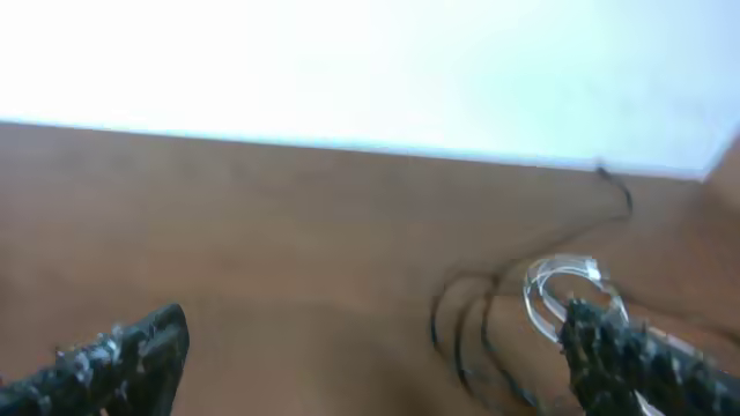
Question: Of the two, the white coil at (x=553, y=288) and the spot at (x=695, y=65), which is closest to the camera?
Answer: the white coil at (x=553, y=288)

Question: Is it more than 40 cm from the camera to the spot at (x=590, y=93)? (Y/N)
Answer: Y

